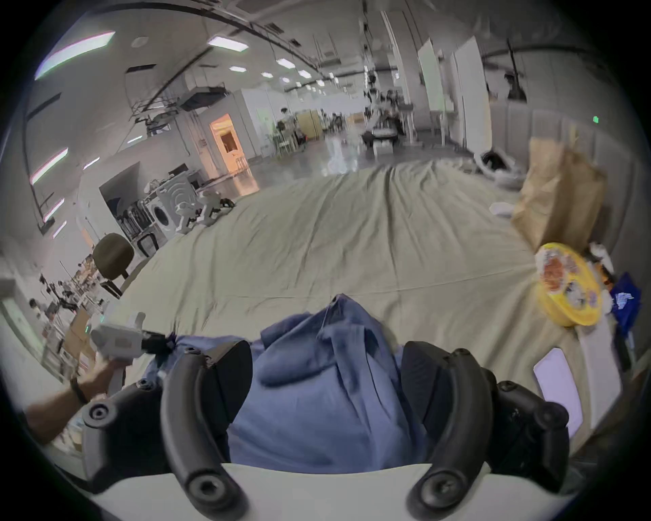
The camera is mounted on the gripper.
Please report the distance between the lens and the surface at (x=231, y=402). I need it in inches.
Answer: About 2.8 in.
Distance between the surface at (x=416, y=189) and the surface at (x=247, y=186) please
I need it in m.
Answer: approx 4.045 m
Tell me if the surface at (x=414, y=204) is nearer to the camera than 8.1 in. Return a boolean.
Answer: false
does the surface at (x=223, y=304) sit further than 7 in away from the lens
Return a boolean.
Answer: true
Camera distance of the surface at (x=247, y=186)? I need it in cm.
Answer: Its depth is about 378.8 cm.
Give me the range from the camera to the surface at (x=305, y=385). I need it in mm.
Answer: The surface at (x=305, y=385) sits about 223 mm away.
